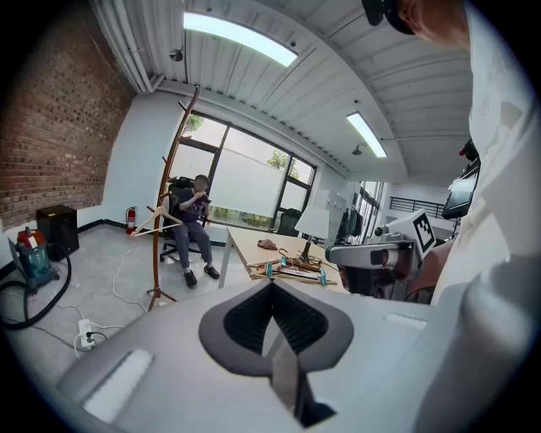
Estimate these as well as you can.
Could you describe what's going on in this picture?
A wide, rounded view shows a bright room with a brick wall on one side, large windows and long ceiling lights. Someone sits in an office chair near a wooden coat rack, beside a table cluttered with various items. A black gripper fills the foreground, and part of another person in light clothing is at the right edge.
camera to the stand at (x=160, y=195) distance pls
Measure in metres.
That's 0.6 m.
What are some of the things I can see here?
There's a coat rack with a hanger, an office chair, a table, a lamp, a fire extinguisher, windows, ceiling lights and a black gripper.
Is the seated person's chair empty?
No, someone is sitting in it.
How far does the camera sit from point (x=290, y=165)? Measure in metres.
The camera is 3.2 m from point (x=290, y=165).
